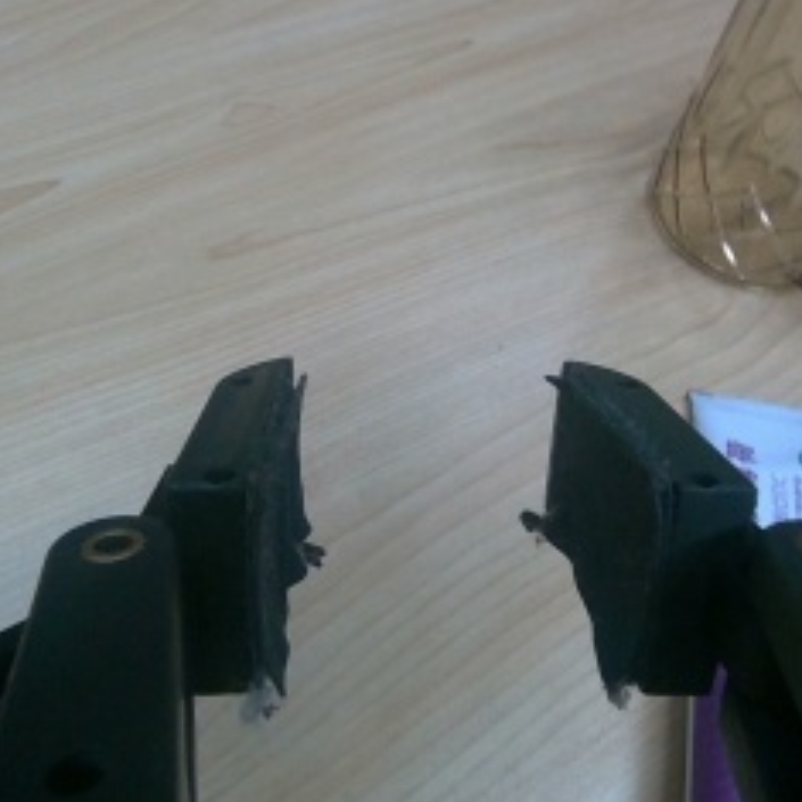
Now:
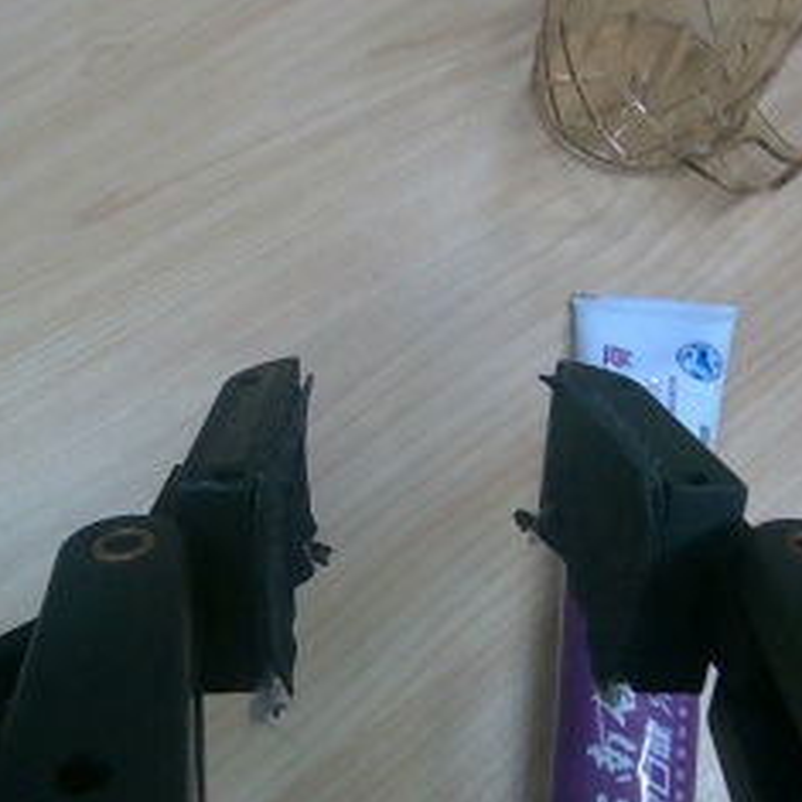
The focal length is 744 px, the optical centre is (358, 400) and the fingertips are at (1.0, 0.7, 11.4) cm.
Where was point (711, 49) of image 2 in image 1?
out of view
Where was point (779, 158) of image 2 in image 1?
out of view
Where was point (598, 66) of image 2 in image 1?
[735, 183]
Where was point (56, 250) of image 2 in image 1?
[184, 279]
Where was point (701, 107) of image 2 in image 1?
out of view
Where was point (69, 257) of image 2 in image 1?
[197, 287]
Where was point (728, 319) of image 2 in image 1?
out of view
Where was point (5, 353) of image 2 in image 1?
[123, 369]
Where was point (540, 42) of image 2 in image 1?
[663, 159]
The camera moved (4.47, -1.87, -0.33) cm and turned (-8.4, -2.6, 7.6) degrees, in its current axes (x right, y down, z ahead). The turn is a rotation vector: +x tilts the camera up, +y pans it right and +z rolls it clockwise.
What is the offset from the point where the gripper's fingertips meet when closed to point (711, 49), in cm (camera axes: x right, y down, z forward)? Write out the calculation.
Same point in image 1: out of view, so can't triangulate
Depth by eye ~ 19.6 cm
Right of the camera = (x - centre x) * depth / focal length = (711 - 358) * 19.6 / 744 = 9.3 cm
Down from the camera = (y - centre y) * depth / focal length = (49 - 400) * 19.6 / 744 = -9.2 cm
Offset = (right, down, depth) - fingertips = (9.3, -9.2, 19.6) - (1.0, 0.7, 11.4) = (8.3, -9.9, 8.2) cm
Would closing now pinch that exact spot? no
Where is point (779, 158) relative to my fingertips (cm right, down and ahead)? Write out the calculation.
Same point in image 1: out of view, so can't triangulate
Depth by eye ~ 23.1 cm
Right of the camera ~ 13.2 cm
Down from the camera ~ -7.6 cm
Offset = (right, down, depth) - fingertips = (13.2, -7.6, 23.1) - (1.0, 0.7, 11.4) = (12.2, -8.3, 11.7) cm
Would closing now pinch that exact spot? no
